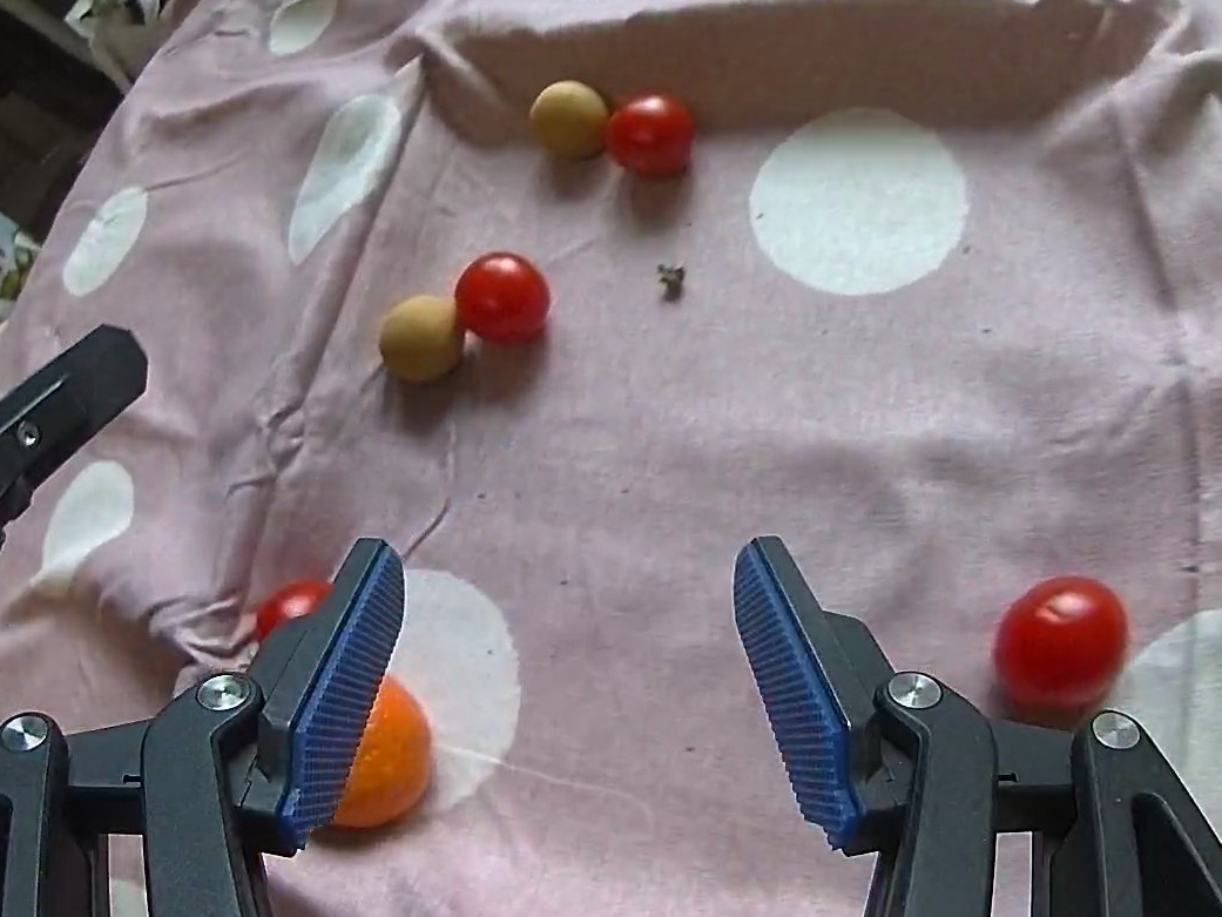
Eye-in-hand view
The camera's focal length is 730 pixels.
If this photo were printed and then turned round through a half circle, which side would the tan ball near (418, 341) be on, right or left?
A. right
B. left
-> A
If the camera's near clipping plane were pushed steadily outward, which of the orange near (386, 781) or the tan ball would get clipped first?
A. the orange
B. the tan ball
-> A
Which of the tan ball or the orange near (386, 781) could a straight wire from the camera reach using the shorter length?
A. the tan ball
B. the orange
-> B
